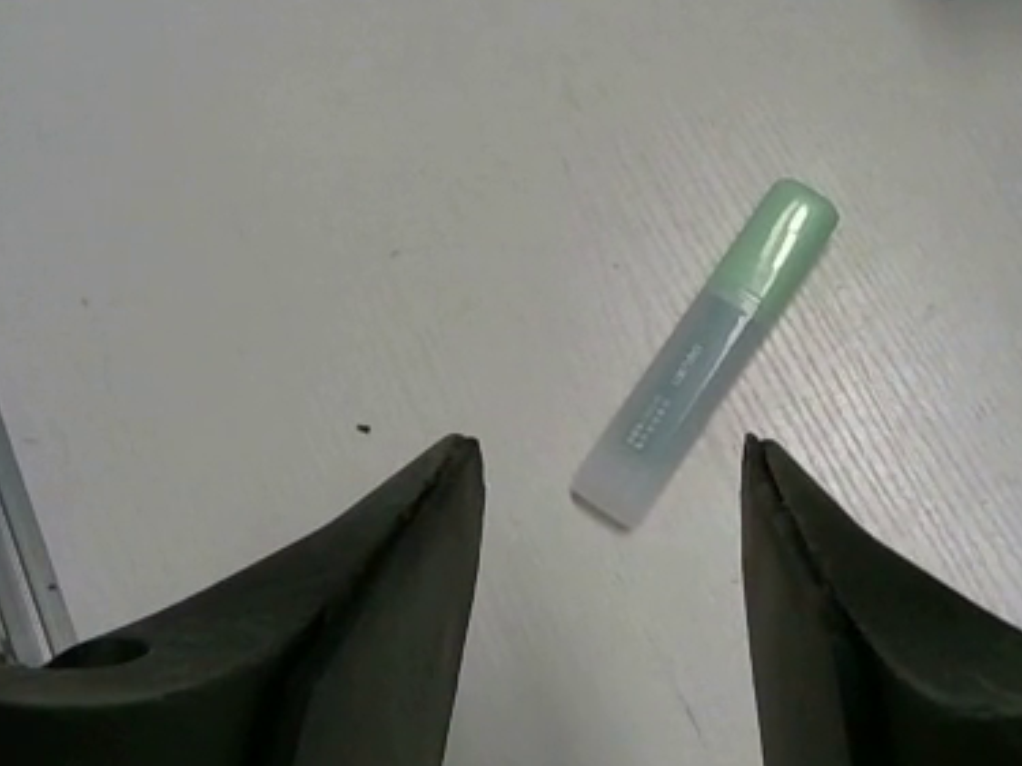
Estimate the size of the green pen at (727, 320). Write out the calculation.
True size ≈ 11.9 cm
Opposite edges: (598, 513), (815, 192)
Size in pixels = √((815 − 598)² + (513 − 192)²) = 387 px
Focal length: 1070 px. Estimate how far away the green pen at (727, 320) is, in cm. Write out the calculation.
Distance = focal length × true size / size in pixels = 1070 × 11.9 / 387 = 32.9 cm
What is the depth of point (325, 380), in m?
0.338
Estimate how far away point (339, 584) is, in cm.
9.3
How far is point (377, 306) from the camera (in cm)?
34.4
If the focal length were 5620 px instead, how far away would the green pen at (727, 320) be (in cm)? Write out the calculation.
Distance = focal length × true size / size in pixels = 5620 × 11.9 / 387 = 172.8 cm
